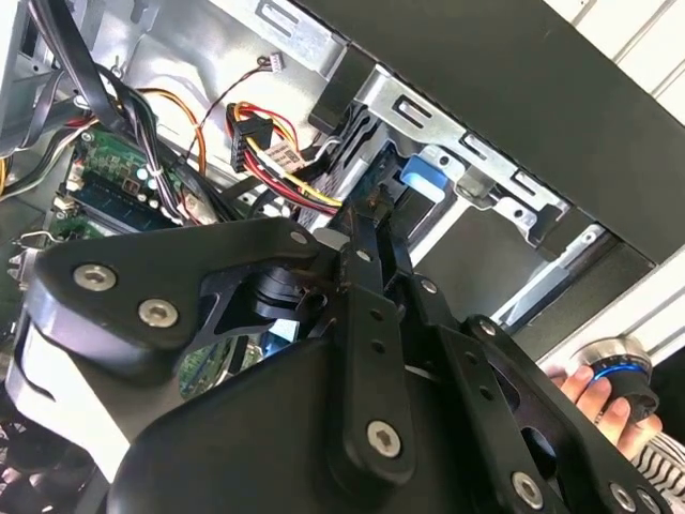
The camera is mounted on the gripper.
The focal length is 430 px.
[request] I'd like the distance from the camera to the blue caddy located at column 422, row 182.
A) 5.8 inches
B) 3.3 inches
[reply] A
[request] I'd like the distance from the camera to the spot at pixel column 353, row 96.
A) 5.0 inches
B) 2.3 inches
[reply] A
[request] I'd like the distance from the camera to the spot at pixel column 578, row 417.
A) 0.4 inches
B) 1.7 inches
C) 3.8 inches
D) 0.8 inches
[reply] C
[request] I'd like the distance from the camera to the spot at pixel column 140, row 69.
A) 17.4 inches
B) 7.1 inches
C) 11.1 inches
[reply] C
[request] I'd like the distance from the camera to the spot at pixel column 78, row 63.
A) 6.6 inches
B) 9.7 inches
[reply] A
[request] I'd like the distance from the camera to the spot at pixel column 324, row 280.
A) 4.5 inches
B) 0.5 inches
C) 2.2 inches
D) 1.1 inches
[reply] A
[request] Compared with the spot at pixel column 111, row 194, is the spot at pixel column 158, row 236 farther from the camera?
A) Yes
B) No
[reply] B
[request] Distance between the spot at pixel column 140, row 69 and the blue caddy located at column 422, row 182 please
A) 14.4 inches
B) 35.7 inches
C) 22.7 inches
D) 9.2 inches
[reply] D
